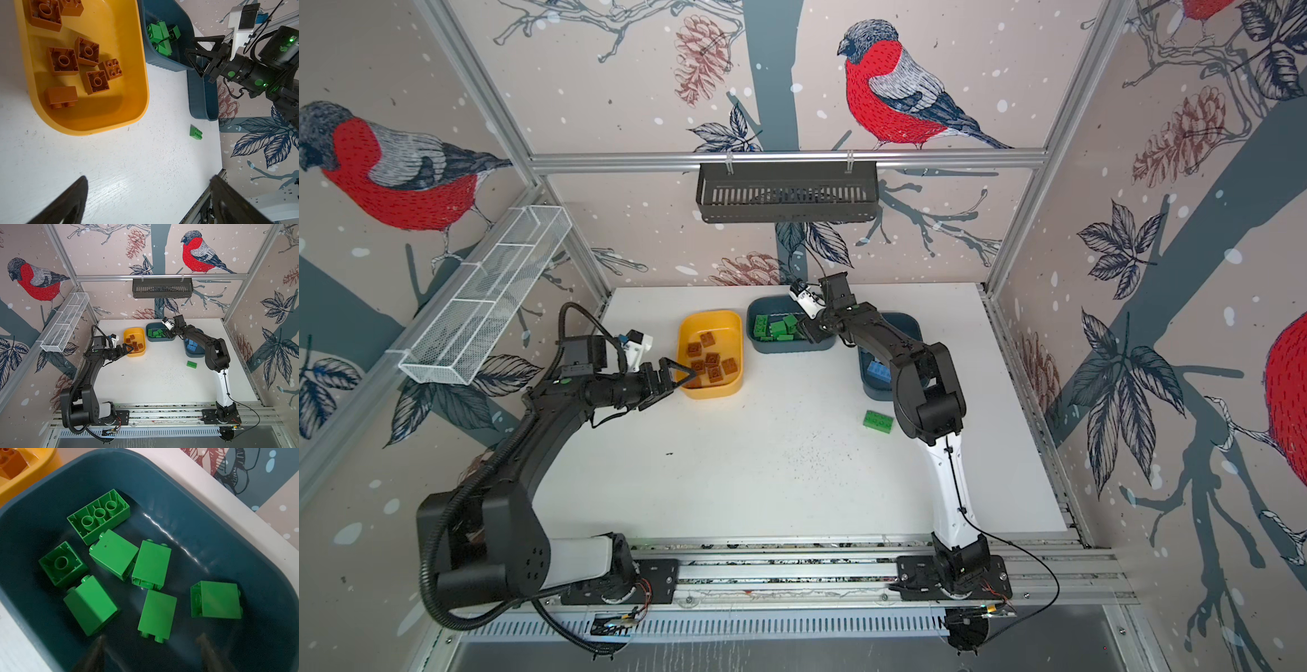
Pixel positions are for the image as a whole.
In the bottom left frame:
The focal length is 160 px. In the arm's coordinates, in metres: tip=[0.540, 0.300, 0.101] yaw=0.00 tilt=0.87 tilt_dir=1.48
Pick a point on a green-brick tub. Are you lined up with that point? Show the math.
Green-brick tub: at (235, 552)
Where the gripper would land if lowered vertically: (146, 636)
Offset right in the picture ≈ 0.084 m
Offset up in the picture ≈ 0.070 m
Picture right, in the arm's axes = (cos(yaw), sin(yaw)) = (cos(0.00), sin(0.00)) = (1.000, 0.000)
Picture up, in the arm's axes = (-sin(yaw), cos(yaw)) = (0.000, 1.000)
Move = offset right × picture right + offset up × picture up = 0.084 × (1.000, 0.000) + 0.070 × (0.000, 1.000) = (0.084, 0.070) m
New position = tip + move = (0.540, 0.300) + (0.084, 0.070) = (0.624, 0.370) m
Length of the move = √(0.084² + 0.070²) = 0.109 m
Lined up (within 0.02 m)? 0.109 ≥ 0.02, so no
